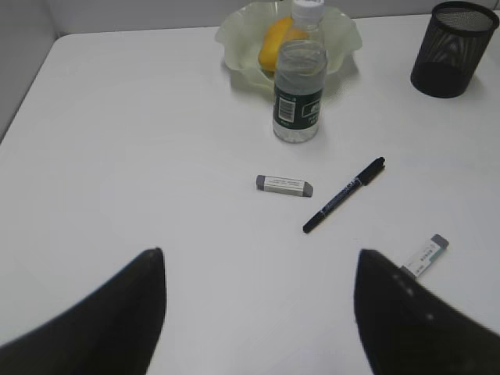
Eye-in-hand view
To line up the gripper with the eraser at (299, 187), which way, left or right, should the gripper be moved in the camera's view? right
To crop the bottle at (301, 66) out of the photo while keeping the eraser, which edge should you trim from: bottom or top? top
